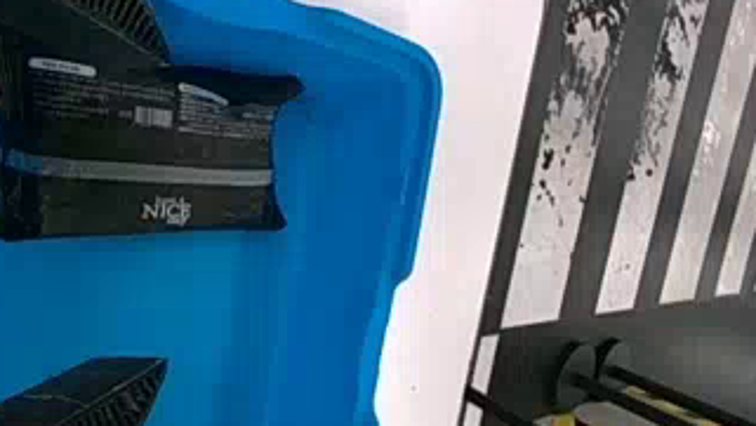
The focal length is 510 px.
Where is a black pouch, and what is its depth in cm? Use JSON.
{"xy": [135, 149], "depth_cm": 21.4}
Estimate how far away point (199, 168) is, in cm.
23.4
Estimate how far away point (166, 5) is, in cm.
18.7
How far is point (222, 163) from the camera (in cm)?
24.0
